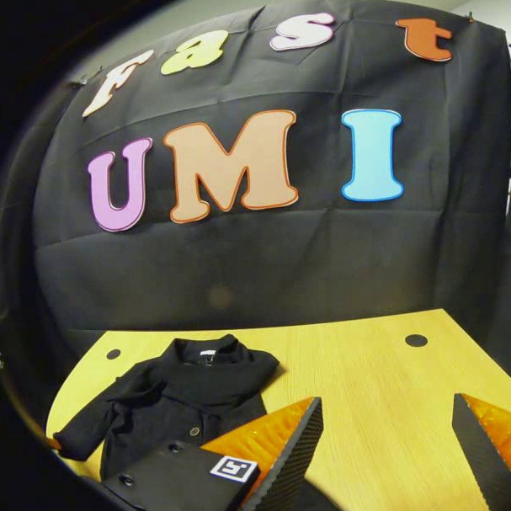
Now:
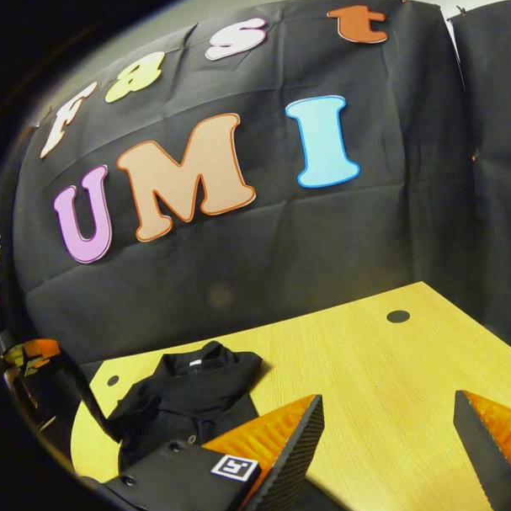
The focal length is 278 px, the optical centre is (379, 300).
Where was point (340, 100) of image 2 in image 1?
[396, 116]
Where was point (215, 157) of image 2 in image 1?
[264, 151]
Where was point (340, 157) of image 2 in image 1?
[387, 174]
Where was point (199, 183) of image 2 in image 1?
[244, 175]
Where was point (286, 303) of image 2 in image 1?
[307, 309]
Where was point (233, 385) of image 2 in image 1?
[246, 384]
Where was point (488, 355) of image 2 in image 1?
[496, 390]
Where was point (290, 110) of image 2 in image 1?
[346, 118]
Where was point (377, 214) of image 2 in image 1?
[412, 236]
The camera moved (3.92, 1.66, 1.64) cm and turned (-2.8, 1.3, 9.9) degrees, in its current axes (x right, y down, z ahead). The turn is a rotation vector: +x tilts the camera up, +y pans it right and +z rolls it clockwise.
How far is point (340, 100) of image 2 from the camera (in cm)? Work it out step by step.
In image 1: (396, 116)
Lens distortion: too large to triangulate
Depth by eye: about 53.7 cm
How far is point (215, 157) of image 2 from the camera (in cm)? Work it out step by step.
In image 1: (264, 151)
Lens distortion: too large to triangulate
Depth by eye: about 49.5 cm
